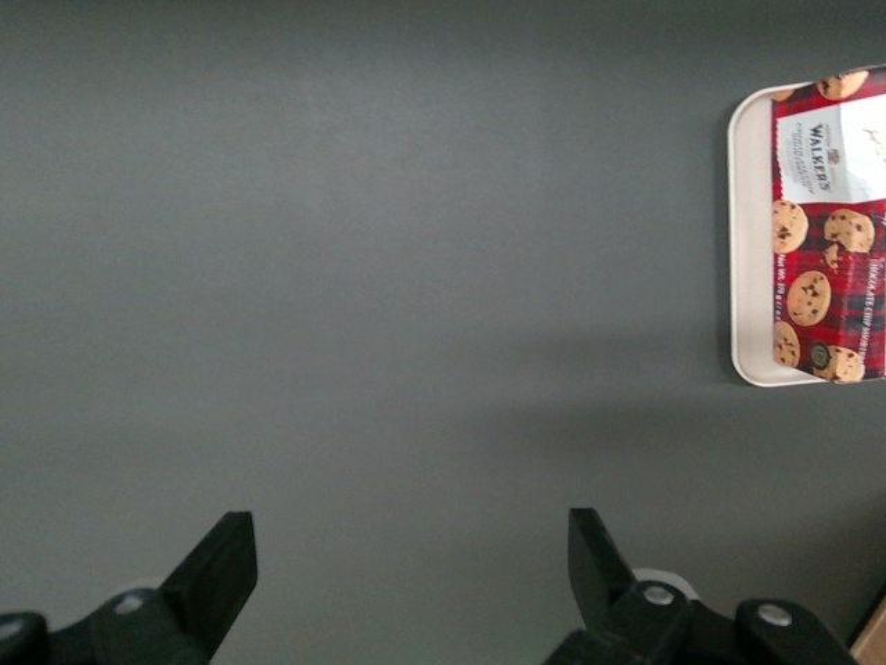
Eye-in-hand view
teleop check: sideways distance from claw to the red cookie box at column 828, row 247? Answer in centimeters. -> From here, 32.0 centimeters right.
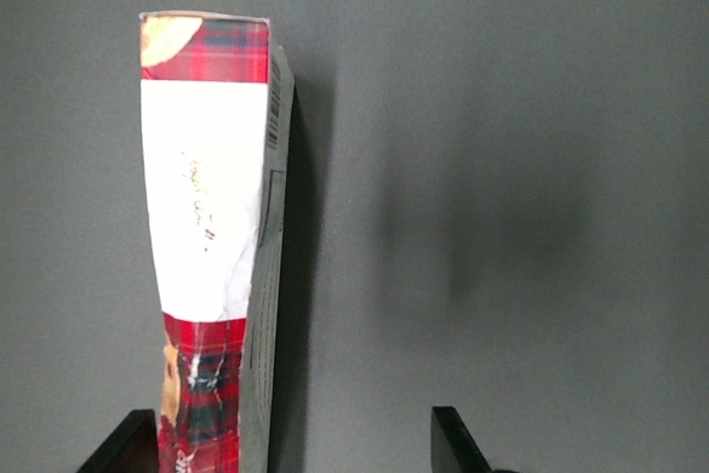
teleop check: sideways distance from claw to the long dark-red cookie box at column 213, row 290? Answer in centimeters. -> From here, 2.4 centimeters left.
